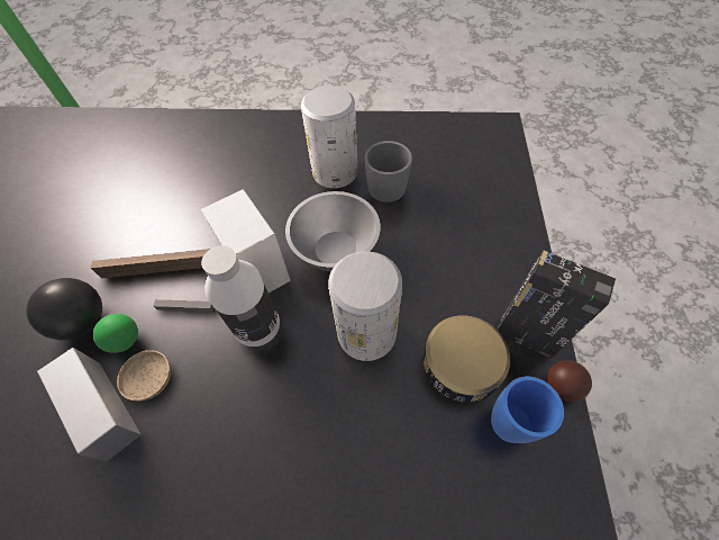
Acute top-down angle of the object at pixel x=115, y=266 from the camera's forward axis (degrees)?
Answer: 87 degrees
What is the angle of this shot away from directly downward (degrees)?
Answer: 32 degrees
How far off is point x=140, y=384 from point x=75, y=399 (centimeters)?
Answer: 6cm
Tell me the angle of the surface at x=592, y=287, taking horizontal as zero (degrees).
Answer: 0 degrees
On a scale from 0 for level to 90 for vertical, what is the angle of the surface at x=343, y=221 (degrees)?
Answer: 52 degrees
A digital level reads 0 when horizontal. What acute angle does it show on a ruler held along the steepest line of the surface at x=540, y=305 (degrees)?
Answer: 90 degrees
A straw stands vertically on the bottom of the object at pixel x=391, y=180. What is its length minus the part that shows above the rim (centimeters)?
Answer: 5cm
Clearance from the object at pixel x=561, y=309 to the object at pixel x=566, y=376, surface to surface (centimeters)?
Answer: 1cm
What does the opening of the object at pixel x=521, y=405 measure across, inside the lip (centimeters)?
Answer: 4cm
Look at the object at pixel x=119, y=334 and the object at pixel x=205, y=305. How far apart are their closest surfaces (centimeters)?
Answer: 3cm
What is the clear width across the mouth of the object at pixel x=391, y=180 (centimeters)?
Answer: 5cm
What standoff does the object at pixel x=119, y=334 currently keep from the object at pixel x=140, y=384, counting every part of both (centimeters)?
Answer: 1cm
